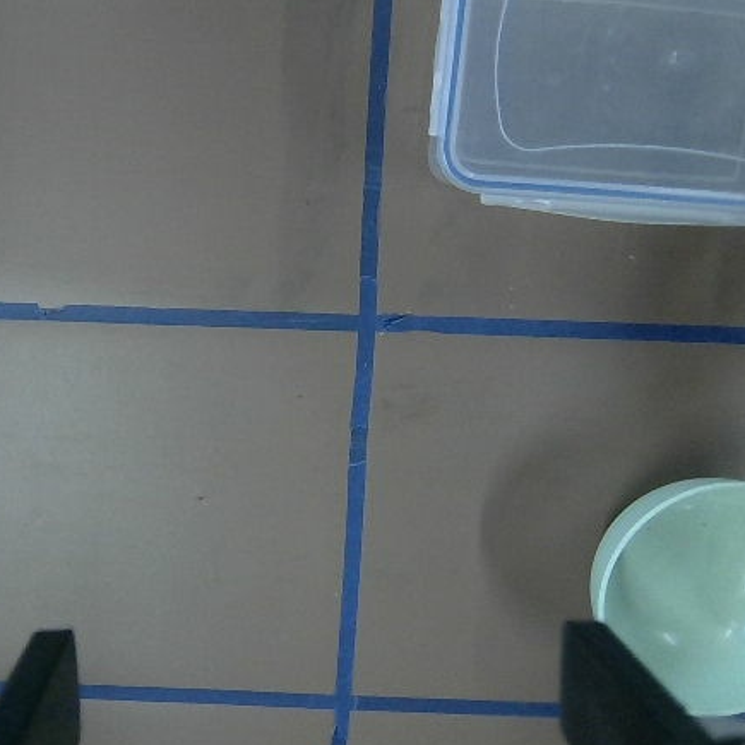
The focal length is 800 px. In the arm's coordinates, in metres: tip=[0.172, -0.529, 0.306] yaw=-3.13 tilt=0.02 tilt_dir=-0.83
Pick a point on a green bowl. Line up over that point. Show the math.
Green bowl: pixel (694, 574)
Spot straight below the gripper: (285, 405)
Offset right in the image ≈ 0.245 m
Offset up in the image ≈ -0.109 m
Image right, in the arm's axes = (cos(yaw), sin(yaw)) = (cos(-3.13), sin(-3.13)) = (-1.000, -0.012)
Image up, in the arm's axes = (-sin(yaw), cos(yaw)) = (0.012, -1.000)
Move = offset right × image right + offset up × image up = 0.245 × (-1.000, -0.012) + (-0.109) × (0.012, -1.000) = (-0.246, 0.106) m
Target = tip + move = (0.172, -0.529) + (-0.246, 0.106) = (-0.074, -0.423) m
Length of the move = √((-0.246)² + 0.106²) = 0.268 m
Lined up before moving (within 0.02 m)? 0.268 ≥ 0.02, so no
